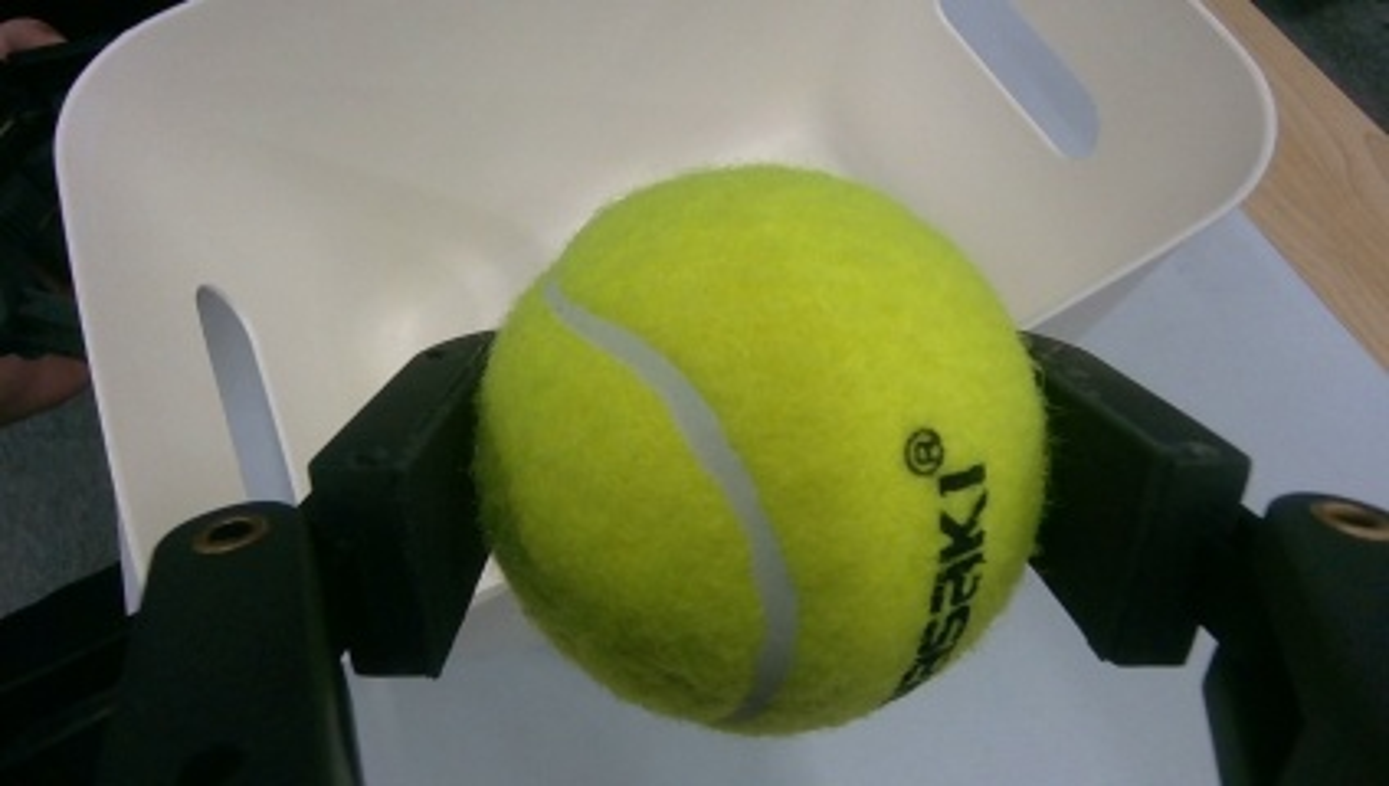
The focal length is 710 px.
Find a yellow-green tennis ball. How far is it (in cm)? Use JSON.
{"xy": [764, 456], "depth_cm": 6.6}
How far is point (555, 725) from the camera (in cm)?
26.0
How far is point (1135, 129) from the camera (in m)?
0.192
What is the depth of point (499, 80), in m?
0.255
